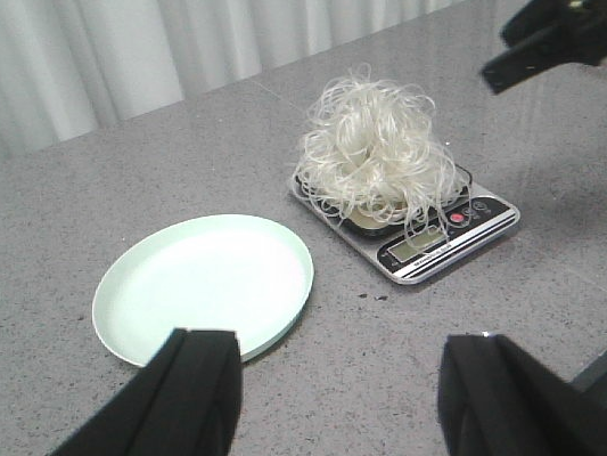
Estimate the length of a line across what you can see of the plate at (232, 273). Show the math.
True size ≈ 18.1 cm
Edges: (96, 294), (311, 284)
Size in the image = √((311 - 96)² + (294 - 284)²) = 215 px
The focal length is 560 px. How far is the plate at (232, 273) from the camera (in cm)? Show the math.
Depth = focal length · true size / size in the image = 560 · 18.1 / 215 = 47.1 cm
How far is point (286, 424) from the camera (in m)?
0.386
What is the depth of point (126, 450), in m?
0.078
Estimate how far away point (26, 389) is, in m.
0.426
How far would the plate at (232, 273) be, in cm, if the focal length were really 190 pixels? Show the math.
Depth = focal length · true size / size in the image = 190 · 18.1 / 215 = 16.0 cm
